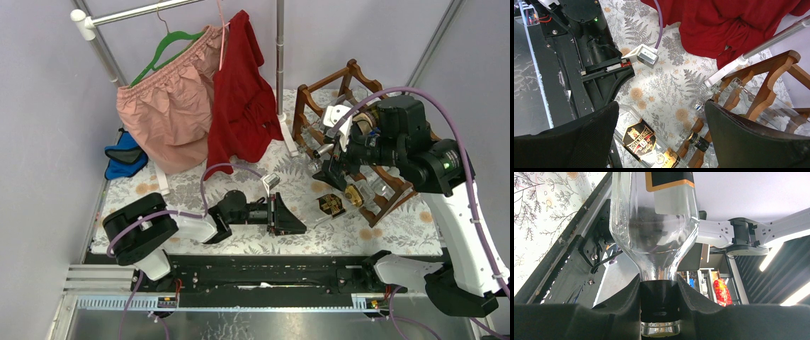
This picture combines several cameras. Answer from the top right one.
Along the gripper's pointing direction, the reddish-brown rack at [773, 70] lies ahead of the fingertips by 163 mm.
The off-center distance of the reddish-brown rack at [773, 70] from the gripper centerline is 249 mm right.
